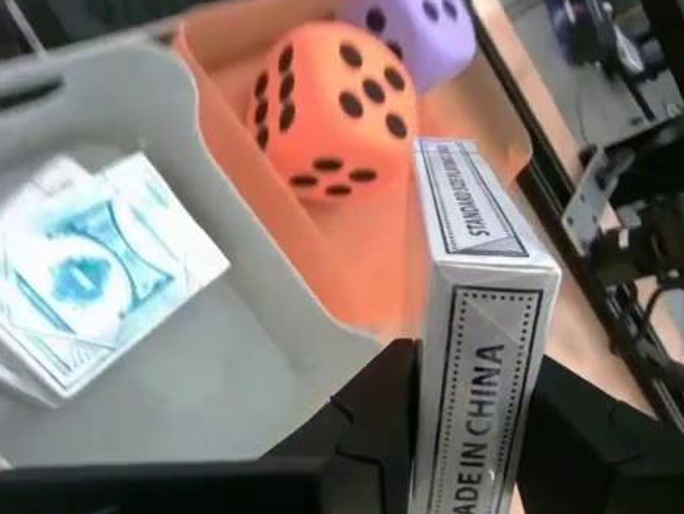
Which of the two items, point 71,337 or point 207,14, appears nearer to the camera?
point 71,337

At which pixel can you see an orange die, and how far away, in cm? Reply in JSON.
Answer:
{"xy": [334, 110], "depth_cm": 27.0}

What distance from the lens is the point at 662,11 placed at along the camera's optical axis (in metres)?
0.686

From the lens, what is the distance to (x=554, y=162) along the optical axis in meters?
0.544

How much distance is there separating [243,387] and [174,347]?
4.3 centimetres

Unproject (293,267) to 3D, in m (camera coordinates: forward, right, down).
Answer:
(0.265, -0.024, 0.005)

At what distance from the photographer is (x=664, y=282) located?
49.7 centimetres

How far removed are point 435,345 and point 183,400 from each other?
0.221 meters

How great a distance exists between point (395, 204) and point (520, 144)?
0.426 ft

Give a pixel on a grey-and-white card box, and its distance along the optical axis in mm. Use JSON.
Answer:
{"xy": [475, 293], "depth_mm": 71}

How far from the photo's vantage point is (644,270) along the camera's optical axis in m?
0.499

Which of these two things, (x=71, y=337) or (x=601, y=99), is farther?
(x=601, y=99)

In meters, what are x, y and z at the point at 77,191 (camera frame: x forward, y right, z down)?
(0.225, -0.108, -0.027)

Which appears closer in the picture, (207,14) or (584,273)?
(207,14)

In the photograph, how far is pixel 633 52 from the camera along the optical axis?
2.942 metres

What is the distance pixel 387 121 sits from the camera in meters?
0.291

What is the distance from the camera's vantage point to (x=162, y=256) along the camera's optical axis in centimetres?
24.1

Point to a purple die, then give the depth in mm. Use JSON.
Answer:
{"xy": [412, 18], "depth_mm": 342}

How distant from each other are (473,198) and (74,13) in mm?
622

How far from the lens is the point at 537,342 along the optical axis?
0.074m
